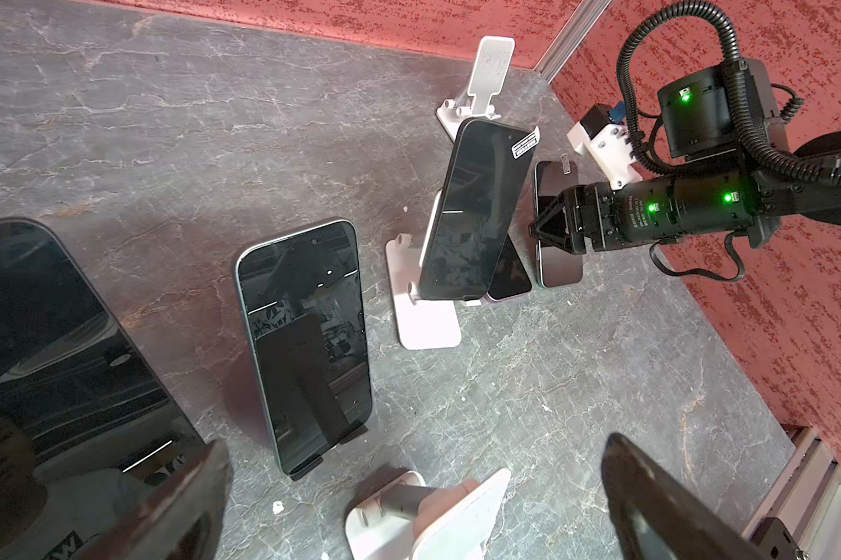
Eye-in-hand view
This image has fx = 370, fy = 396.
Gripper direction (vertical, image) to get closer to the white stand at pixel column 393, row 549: down.
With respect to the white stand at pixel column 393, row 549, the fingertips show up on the right side of the frame.
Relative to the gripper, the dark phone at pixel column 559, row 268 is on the right.
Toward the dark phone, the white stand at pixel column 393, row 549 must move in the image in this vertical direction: up.
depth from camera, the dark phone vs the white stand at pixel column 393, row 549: farther
